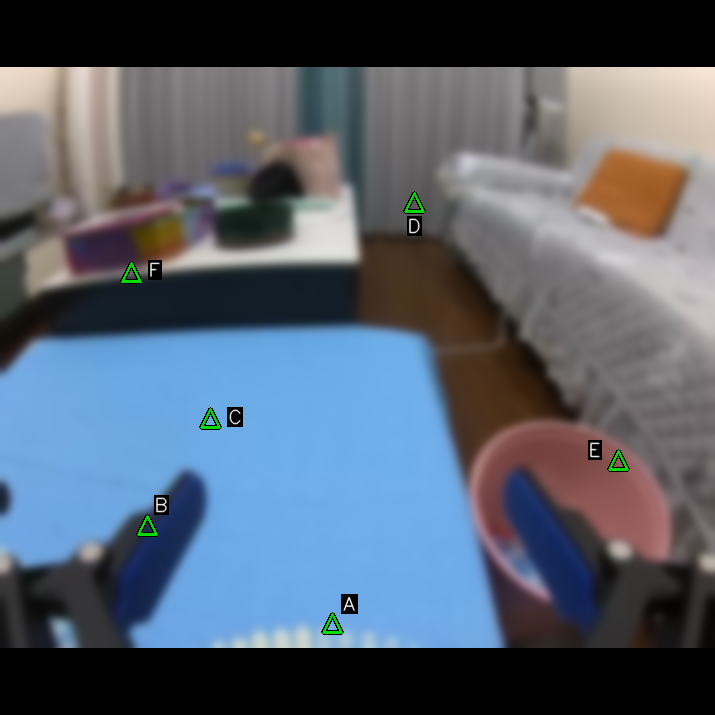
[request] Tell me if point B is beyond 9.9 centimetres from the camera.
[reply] No
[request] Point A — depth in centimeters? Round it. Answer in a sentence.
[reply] The z-distance from the camera to point A is 20 centimetres.
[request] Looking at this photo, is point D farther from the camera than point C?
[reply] Yes
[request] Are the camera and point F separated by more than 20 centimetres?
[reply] Yes
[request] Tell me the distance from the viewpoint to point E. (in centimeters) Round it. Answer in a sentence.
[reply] Point E is at a depth of 37 centimetres.
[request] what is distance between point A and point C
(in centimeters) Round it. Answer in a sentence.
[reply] A string stretched from point A to point C would measure 25 centimetres.
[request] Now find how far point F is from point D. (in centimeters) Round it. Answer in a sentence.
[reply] distance from point D to point F is roughly 204 centimetres
